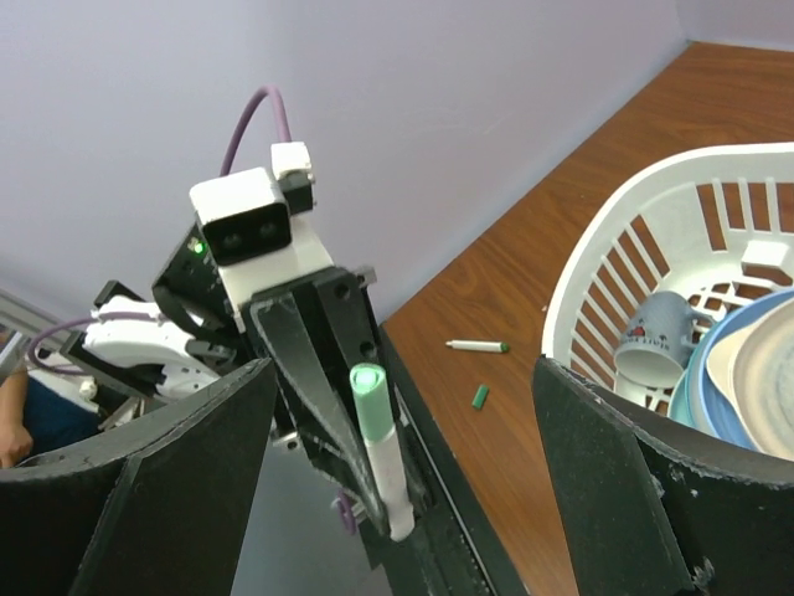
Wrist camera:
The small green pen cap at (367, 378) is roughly 11 millimeters across.
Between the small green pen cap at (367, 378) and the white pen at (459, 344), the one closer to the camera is the small green pen cap.
